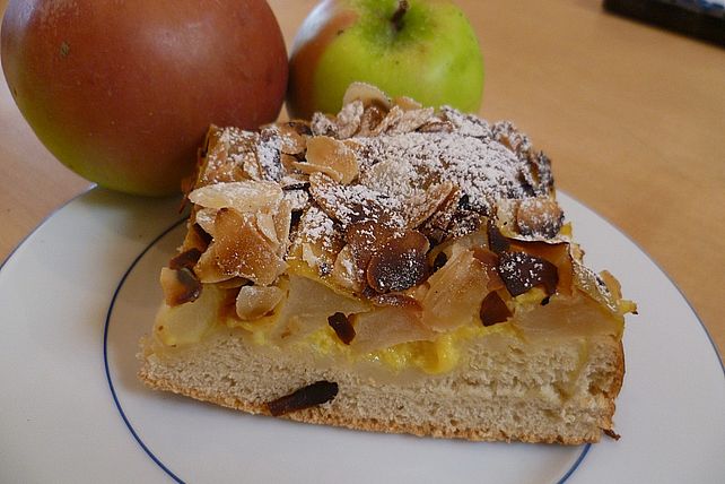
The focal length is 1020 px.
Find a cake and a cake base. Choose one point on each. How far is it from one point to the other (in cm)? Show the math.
Cake: at (390, 281), depth: about 20.7 cm
Cake base: at (413, 398), depth: about 22.2 cm
Gap in the image plane: about 2.7 cm
Depth gap = 22.2 - 20.7 = 1.5 cm
Total distance = sqrt(gap in the image plane^2 + depth gap^2) = sqrt(2.7^2 + 1.5^2) = 3.1 cm
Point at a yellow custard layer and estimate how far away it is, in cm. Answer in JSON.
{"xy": [391, 356], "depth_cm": 21.6}
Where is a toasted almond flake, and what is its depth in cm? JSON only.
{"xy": [238, 196], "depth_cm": 21.6}
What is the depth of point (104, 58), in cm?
23.3
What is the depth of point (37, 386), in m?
0.215
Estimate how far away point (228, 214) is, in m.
0.210
